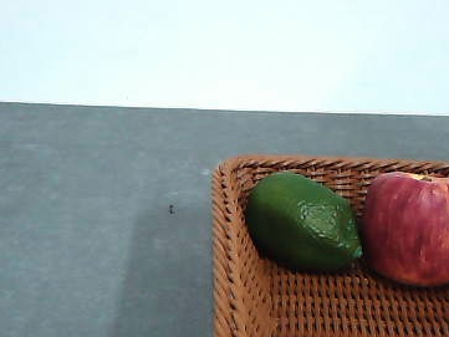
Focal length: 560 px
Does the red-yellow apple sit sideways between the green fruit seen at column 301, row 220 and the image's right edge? yes
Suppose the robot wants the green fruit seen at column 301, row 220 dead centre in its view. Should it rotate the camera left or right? right
